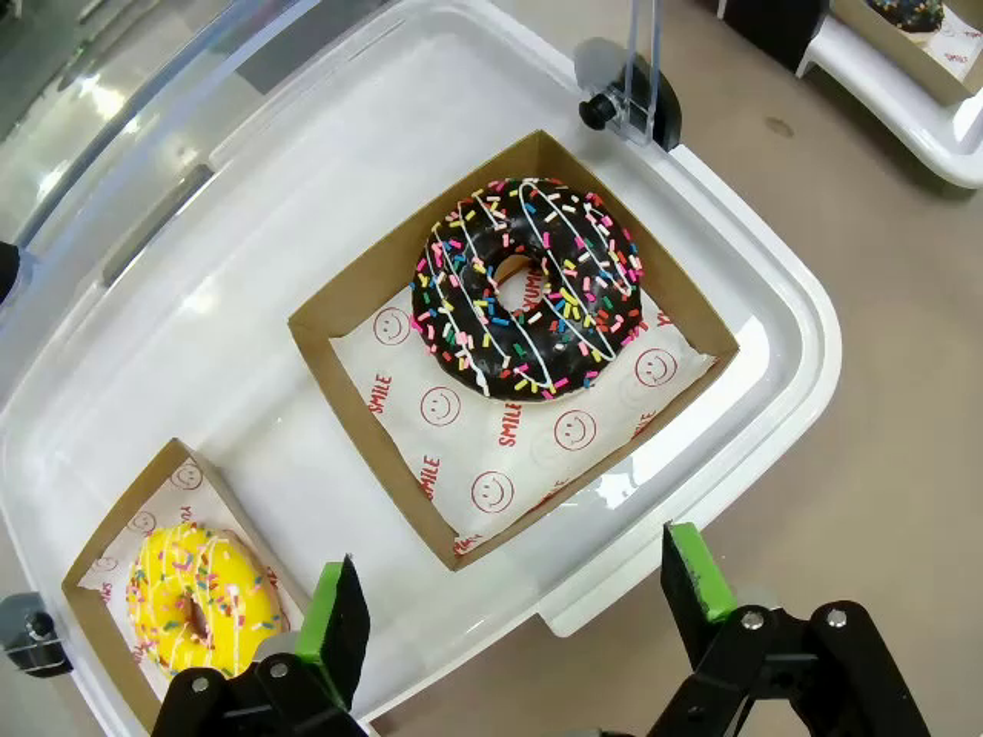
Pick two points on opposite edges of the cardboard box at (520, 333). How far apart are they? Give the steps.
True size ≈ 14.8 cm
Edge pixels: (361, 453), (650, 237)
Size in pixels = √((650 - 361)² + (453 - 237)²) = 361 px
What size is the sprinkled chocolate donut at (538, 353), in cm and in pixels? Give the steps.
True size ≈ 8.8 cm
Edge pixels: (438, 362), (614, 223)
Size in pixels = √((614 - 438)² + (362 - 223)²) = 224 px
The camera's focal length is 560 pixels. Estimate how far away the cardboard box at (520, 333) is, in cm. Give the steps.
Distance from the camera = focal length · true size / size in pixels = 560 · 14.8 / 361 = 23.0 cm
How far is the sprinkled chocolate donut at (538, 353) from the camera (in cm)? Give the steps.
Distance from the camera = focal length · true size / size in pixels = 560 · 8.8 / 224 = 22.0 cm
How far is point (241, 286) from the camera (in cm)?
27.3
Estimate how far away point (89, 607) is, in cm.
24.6
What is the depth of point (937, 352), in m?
0.22
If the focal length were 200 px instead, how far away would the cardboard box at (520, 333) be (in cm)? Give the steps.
Distance from the camera = focal length · true size / size in pixels = 200 · 14.8 / 361 = 8.2 cm
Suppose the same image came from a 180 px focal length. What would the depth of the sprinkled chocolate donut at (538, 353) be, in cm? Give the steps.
Distance from the camera = focal length · true size / size in pixels = 180 · 8.8 / 224 = 7.1 cm
